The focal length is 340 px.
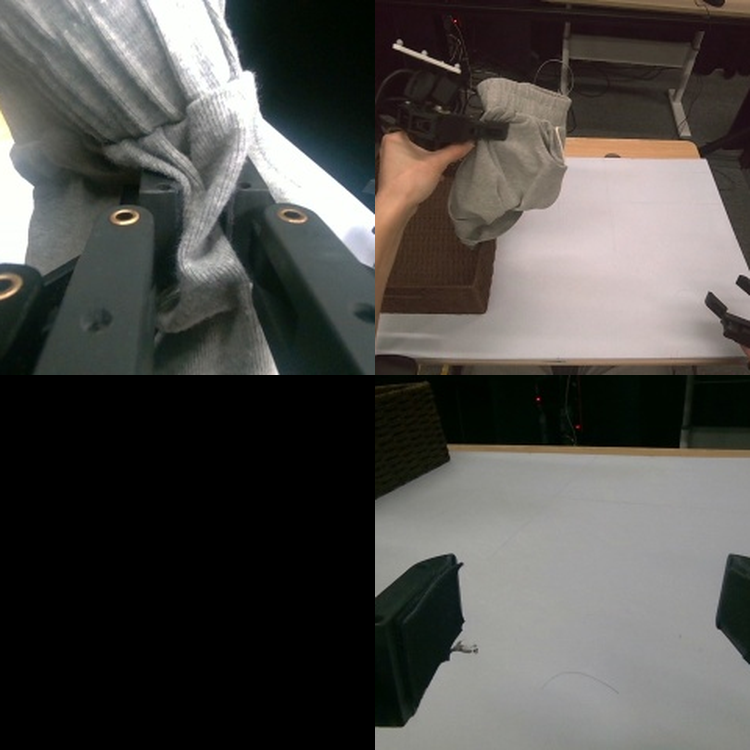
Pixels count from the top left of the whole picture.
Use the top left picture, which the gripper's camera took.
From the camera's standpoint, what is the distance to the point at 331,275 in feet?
0.204

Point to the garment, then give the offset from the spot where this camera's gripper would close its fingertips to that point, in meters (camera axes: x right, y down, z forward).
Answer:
(192,180), offset (0.002, 0.003, -0.018)

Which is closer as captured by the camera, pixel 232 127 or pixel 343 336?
pixel 343 336

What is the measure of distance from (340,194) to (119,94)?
1.931ft

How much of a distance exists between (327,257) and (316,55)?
80.0 cm

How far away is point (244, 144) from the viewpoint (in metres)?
0.089

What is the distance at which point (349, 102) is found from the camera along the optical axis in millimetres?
700

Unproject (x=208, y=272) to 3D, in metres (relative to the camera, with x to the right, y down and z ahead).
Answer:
(0.005, 0.021, 0.082)

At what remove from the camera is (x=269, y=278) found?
0.078m

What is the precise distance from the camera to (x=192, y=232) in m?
0.086

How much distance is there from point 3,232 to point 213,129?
37.3 centimetres

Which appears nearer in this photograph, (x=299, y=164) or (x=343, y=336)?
(x=343, y=336)

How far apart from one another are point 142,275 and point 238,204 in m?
0.035

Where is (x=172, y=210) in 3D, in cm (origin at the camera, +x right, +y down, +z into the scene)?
(-0.4, 0.6, 8.6)

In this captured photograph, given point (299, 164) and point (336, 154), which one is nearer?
point (299, 164)

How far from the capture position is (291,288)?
0.216 ft

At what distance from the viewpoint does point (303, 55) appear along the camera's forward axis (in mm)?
786

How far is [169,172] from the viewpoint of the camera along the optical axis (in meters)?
0.090
